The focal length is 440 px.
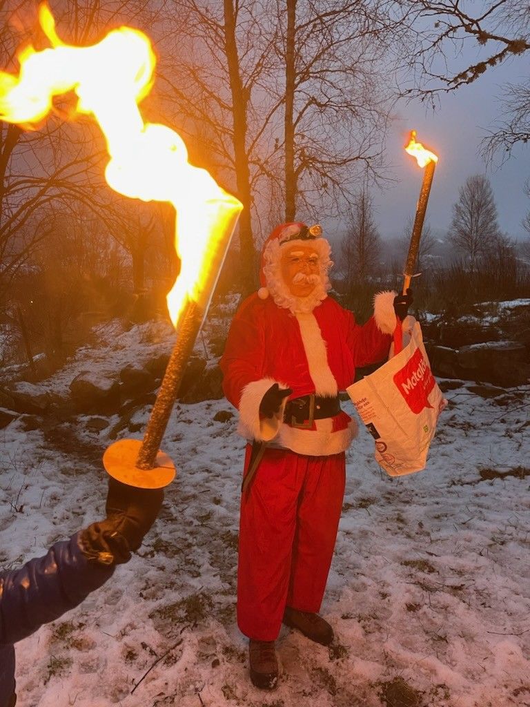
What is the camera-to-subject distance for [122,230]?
567 centimetres

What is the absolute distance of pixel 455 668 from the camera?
2.54m

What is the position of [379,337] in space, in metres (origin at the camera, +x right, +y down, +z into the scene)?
(0.73, -0.10, 2.75)

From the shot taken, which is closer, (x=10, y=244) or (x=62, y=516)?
(x=62, y=516)

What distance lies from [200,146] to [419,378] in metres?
9.07

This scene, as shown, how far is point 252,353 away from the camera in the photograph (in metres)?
2.56

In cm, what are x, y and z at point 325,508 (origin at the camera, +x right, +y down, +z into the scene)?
(36, 93, 262)

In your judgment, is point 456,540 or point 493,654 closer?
point 493,654

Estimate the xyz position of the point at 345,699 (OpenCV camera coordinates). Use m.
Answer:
(0.44, 1.90, 2.39)

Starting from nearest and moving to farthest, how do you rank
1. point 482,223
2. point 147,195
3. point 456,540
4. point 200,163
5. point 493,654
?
point 147,195 → point 493,654 → point 456,540 → point 200,163 → point 482,223

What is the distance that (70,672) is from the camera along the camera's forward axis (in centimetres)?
251

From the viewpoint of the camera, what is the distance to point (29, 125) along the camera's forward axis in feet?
14.3

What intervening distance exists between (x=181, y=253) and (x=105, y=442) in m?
6.56

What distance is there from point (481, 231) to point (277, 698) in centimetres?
4970

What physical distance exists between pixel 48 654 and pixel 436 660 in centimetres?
233

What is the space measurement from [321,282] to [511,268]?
11.2 meters

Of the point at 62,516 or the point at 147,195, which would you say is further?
the point at 62,516

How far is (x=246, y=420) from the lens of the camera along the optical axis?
90.3 inches

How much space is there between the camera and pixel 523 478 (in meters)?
5.04

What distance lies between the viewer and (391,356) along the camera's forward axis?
8.80 ft

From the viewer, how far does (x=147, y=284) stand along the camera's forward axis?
96.2 feet

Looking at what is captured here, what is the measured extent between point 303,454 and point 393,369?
2.32 ft

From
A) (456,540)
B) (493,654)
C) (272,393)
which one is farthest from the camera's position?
(456,540)
